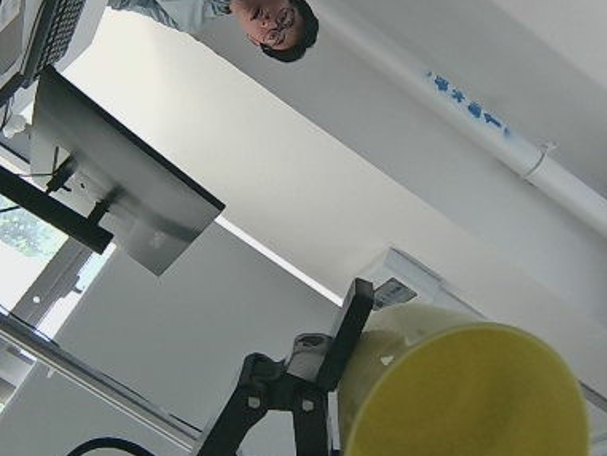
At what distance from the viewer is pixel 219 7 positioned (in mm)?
2096

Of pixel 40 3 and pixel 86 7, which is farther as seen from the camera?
pixel 86 7

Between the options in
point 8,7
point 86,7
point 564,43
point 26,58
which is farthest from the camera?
point 564,43

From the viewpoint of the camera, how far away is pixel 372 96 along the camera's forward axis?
8.487 ft

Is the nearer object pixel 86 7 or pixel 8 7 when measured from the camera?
pixel 8 7

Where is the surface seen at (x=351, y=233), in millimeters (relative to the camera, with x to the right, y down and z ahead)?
(178, 20, 2764)

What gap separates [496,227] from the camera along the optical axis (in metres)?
2.62

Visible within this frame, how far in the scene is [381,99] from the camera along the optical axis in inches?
102.43

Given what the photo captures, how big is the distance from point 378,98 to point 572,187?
78.3 cm

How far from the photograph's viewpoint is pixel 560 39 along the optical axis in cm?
265.7

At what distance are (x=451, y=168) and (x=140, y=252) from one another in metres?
1.52

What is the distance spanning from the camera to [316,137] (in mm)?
2487

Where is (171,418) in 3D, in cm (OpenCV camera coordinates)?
(-24.2, 34.9, 138.0)

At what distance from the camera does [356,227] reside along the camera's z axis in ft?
8.94

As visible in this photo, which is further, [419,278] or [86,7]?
[419,278]

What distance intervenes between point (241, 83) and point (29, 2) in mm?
1246

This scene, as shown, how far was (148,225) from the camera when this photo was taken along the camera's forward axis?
4.076 feet

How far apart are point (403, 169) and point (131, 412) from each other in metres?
1.45

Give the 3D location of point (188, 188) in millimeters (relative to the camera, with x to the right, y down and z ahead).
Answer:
(-162, -55, 1043)

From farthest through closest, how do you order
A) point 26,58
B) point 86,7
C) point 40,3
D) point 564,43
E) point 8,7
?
point 564,43, point 86,7, point 26,58, point 40,3, point 8,7

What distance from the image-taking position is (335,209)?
2703 mm

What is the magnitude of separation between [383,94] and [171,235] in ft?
5.07

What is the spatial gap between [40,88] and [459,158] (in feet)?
6.11
